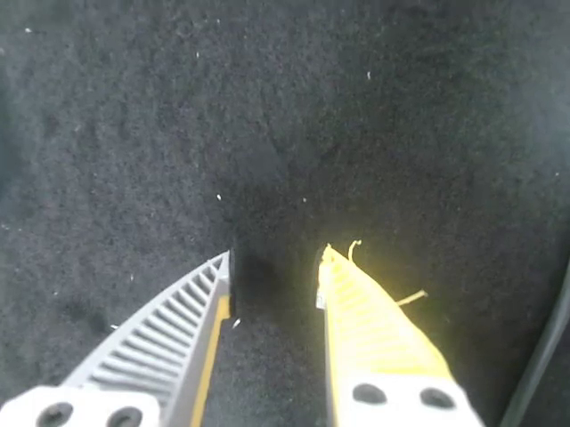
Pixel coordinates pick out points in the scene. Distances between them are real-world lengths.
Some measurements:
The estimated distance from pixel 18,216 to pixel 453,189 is 135 mm.
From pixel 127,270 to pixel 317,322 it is 61 mm.
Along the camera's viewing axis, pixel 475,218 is 127 mm out.
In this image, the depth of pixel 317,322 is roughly 127 mm.
